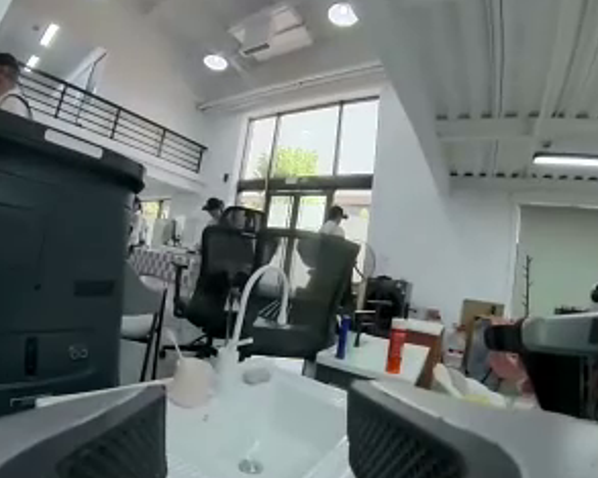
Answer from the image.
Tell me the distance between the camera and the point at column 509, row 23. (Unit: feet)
5.5

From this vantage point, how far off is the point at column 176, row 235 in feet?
21.6

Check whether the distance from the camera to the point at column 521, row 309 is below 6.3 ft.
nope

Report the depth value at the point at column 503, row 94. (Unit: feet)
8.3

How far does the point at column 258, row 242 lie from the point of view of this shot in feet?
4.3

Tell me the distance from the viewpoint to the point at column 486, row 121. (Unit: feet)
9.8

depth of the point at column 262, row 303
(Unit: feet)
4.6

